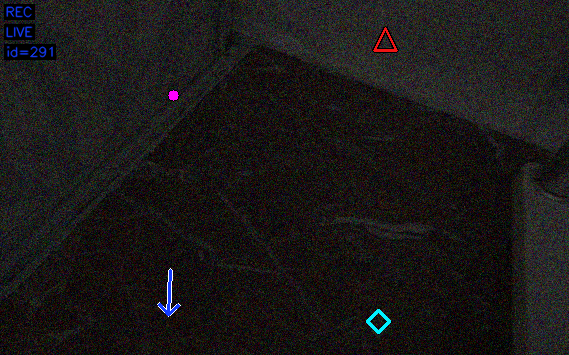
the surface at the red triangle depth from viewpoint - 51.7 cm.
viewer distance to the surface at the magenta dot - 52.6 cm.
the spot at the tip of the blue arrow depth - 29.8 cm.
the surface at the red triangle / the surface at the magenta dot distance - 26.4 cm.
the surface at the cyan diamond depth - 32.0 cm.
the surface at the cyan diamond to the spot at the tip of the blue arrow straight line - 14.8 cm.
